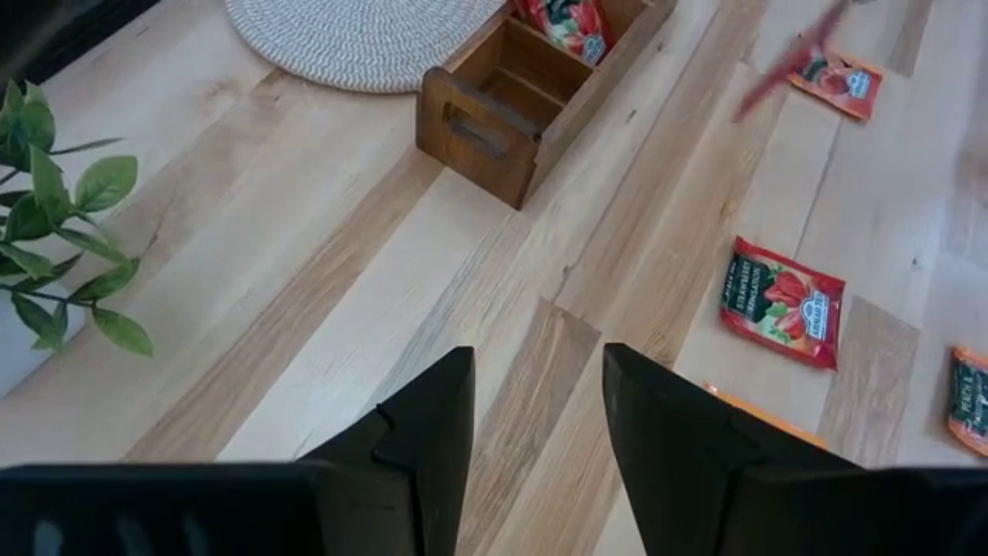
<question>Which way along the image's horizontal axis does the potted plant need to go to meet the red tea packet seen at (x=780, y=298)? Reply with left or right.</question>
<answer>right</answer>
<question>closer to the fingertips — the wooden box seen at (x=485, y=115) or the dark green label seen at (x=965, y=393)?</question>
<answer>wooden box</answer>
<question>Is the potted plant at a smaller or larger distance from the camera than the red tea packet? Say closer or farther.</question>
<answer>closer</answer>
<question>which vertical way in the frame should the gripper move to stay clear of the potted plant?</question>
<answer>down</answer>
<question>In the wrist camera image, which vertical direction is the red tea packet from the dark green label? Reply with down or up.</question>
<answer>up</answer>
